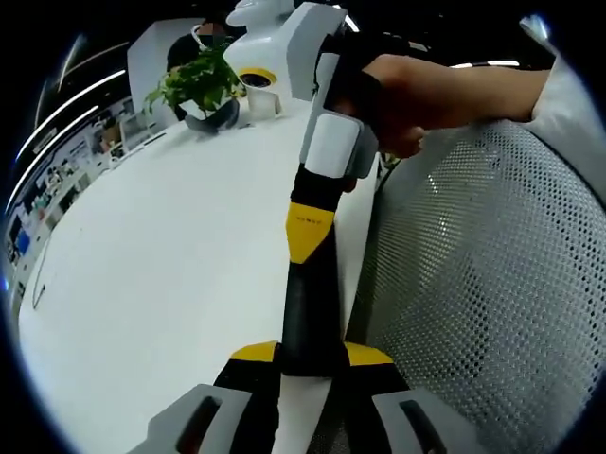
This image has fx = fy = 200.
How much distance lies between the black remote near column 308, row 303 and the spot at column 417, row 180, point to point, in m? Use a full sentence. The actual distance between the black remote near column 308, row 303 and the spot at column 417, row 180 is close to 0.157 m.
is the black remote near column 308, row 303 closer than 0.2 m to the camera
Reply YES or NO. YES
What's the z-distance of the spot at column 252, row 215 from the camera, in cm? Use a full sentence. The spot at column 252, row 215 is at a depth of 21.9 cm.
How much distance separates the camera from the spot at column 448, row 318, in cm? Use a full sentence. Relative to the camera, the spot at column 448, row 318 sits at a depth of 9.9 cm.
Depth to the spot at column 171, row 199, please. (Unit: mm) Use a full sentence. In camera coordinates, the spot at column 171, row 199 has a depth of 254 mm.
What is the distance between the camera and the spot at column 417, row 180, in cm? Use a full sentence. The camera is separated from the spot at column 417, row 180 by 17.6 cm.
